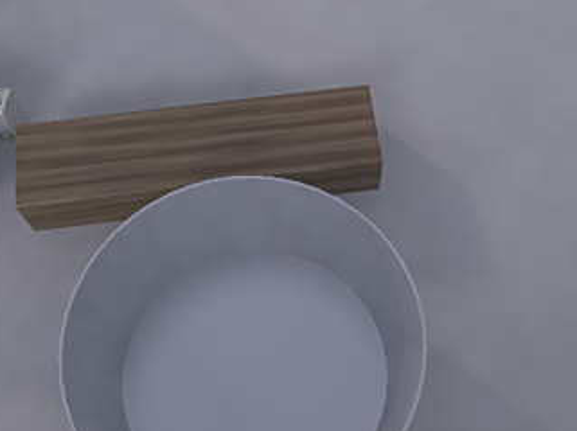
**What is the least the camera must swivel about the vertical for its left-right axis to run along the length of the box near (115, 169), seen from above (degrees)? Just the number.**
7

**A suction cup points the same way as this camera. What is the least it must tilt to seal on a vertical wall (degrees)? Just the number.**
66

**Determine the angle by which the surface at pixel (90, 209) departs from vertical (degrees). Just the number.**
0

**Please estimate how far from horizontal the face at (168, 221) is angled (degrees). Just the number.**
84

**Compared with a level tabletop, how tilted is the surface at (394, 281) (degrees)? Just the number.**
84

